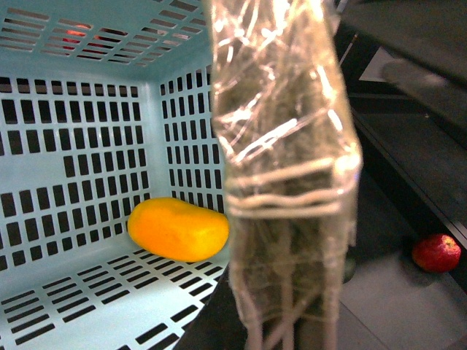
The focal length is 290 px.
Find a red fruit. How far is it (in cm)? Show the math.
Pixel: (435, 253)
Opposite edges: (436, 234), (436, 272)
Size in the image = 272 − 234 = 38 px
Physical size ≈ 8.6 cm
Depth = focal length × physical size ÷ size in the image = 290 × 8.6 ÷ 38 = 65.6 cm
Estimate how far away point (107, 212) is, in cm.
31.3
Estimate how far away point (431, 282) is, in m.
0.654
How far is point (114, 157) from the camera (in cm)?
31.3
